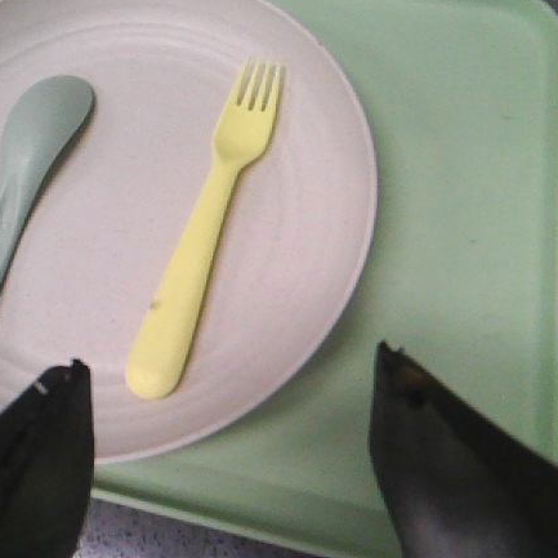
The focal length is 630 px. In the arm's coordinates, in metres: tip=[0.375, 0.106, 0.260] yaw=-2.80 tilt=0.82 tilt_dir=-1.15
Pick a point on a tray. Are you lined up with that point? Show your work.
Tray: at (454, 62)
Where the gripper would land, going straight down: (266, 480)
Gap right in the image: about 0.101 m
Gap up in the image: about 0.185 m
Image right, in the arm's axes = (cos(yaw), sin(yaw)) = (cos(-2.80), sin(-2.80)) = (-0.942, -0.335)
Image up, in the arm's axes = (-sin(yaw), cos(yaw)) = (0.335, -0.942)
Move = gap right * image right + gap up * image up = 0.101 * (-0.942, -0.335) + 0.185 * (0.335, -0.942) = (-0.033, -0.208) m
New position = tip + move = (0.375, 0.106) + (-0.033, -0.208) = (0.342, -0.102) m
Length of the move = sqrt((-0.033)^2 + (-0.208)^2) = 0.211 m
Lined up (within 0.02 m)? 0.211 >= 0.02, so no
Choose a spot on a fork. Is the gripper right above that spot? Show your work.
Fork: at (244, 129)
Where the gripper would land, going straight down: (266, 480)
Gap right in the image: about -0.001 m
Gap up in the image: about 0.149 m
Image right, in the arm's axes = (cos(yaw), sin(yaw)) = (cos(-2.80), sin(-2.80)) = (-0.942, -0.335)
Image up, in the arm's axes = (-sin(yaw), cos(yaw)) = (0.335, -0.942)
Move = gap right * image right + gap up * image up = -0.001 * (-0.942, -0.335) + 0.149 * (0.335, -0.942) = (0.051, -0.140) m
New position = tip + move = (0.375, 0.106) + (0.051, -0.140) = (0.426, -0.034) m
Length of the move = sqrt(0.051^2 + (-0.140)^2) = 0.149 m
Lined up (within 0.02 m)? 0.149 >= 0.02, so no
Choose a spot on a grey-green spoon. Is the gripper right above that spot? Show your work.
Grey-green spoon: at (49, 114)
Where the gripper would land, going straight down: (266, 480)
Gap right in the image: about -0.089 m
Gap up in the image: about 0.156 m
Image right, in the arm's axes = (cos(yaw), sin(yaw)) = (cos(-2.80), sin(-2.80)) = (-0.942, -0.335)
Image up, in the arm's axes = (-sin(yaw), cos(yaw)) = (0.335, -0.942)
Move = gap right * image right + gap up * image up = -0.089 * (-0.942, -0.335) + 0.156 * (0.335, -0.942) = (0.136, -0.117) m
New position = tip + move = (0.375, 0.106) + (0.136, -0.117) = (0.511, -0.011) m
Length of the move = sqrt(0.136^2 + (-0.117)^2) = 0.179 m
Lined up (within 0.02 m)? 0.179 >= 0.02, so no
